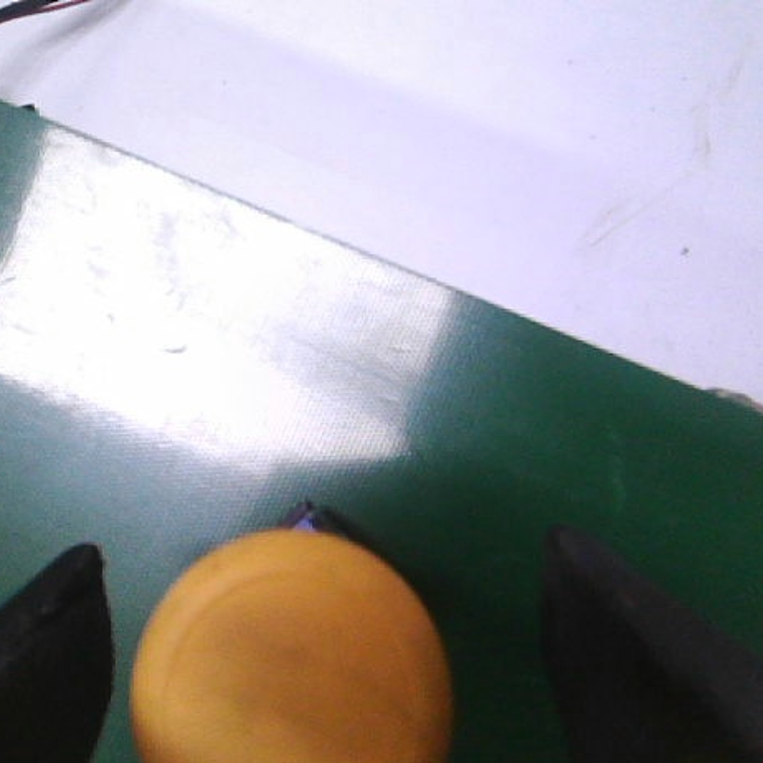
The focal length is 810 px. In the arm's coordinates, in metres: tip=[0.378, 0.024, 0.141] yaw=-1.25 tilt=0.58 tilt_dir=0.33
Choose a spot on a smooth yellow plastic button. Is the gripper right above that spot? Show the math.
Smooth yellow plastic button: at (291, 672)
Where the gripper would land: (337, 600)
Gap right in the picture: about -0.006 m
Gap up in the picture: about -0.009 m
Picture right, in the arm's axes = (cos(yaw), sin(yaw)) = (cos(-1.25), sin(-1.25)) = (0.315, -0.949)
Picture up, in the arm's axes = (-sin(yaw), cos(yaw)) = (0.949, 0.315)
Move = gap right * picture right + gap up * picture up = -0.006 * (0.315, -0.949) + (-0.009) * (0.949, 0.315) = (-0.010, 0.003) m
Goal = tip + move = (0.378, 0.024) + (-0.010, 0.003) = (0.368, 0.027) m
Distance to move = sqrt((-0.010)^2 + 0.003^2) = 0.010 m
Lined up (within 0.02 m)? 0.010 < 0.02, so yes
